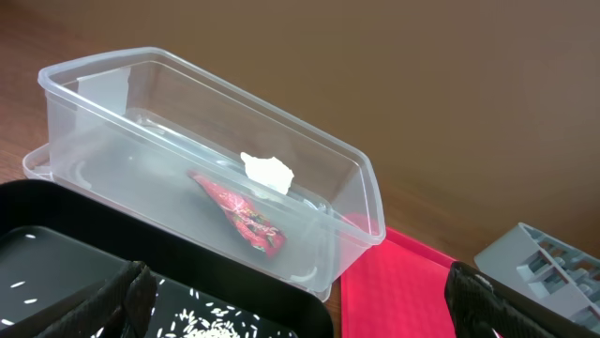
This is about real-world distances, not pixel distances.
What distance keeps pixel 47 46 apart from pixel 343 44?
47.6 cm

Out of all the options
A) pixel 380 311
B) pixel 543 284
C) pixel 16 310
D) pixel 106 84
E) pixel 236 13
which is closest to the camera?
pixel 16 310

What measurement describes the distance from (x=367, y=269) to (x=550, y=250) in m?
0.397

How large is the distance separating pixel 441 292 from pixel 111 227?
16.05 inches

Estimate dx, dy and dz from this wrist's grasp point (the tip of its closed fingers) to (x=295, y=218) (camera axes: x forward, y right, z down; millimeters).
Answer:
(164, -4, 7)

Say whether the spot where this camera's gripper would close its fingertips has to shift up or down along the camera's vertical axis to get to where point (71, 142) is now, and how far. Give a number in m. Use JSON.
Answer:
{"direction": "up", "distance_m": 0.058}

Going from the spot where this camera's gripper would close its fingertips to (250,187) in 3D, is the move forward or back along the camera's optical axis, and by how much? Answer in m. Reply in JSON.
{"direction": "forward", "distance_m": 0.148}

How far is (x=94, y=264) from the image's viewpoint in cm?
23.6

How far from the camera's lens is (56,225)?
0.241m

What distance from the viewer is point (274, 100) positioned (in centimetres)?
59.4

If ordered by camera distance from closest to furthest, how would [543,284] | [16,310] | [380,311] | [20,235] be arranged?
[16,310], [20,235], [380,311], [543,284]

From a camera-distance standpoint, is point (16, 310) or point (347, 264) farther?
point (347, 264)

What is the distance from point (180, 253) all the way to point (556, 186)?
0.757m

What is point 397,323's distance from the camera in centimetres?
33.3

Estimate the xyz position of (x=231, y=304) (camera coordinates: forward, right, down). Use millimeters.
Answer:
(263, -61, 117)

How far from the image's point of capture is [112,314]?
75mm

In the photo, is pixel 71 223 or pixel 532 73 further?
pixel 532 73

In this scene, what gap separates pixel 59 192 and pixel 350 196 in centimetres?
29.7

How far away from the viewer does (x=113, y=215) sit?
0.237 meters

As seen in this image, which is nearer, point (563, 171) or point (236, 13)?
point (236, 13)

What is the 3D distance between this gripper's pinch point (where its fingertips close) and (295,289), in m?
0.176

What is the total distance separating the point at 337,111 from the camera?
596 mm

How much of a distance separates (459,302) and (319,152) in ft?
1.102

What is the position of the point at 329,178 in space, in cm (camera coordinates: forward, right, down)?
(43.6, 4.0, 1.3)

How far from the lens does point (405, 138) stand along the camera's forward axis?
24.16 inches

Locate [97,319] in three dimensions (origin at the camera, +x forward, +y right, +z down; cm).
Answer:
(7.0, -4.8, 3.5)

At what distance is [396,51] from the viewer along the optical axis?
539 mm
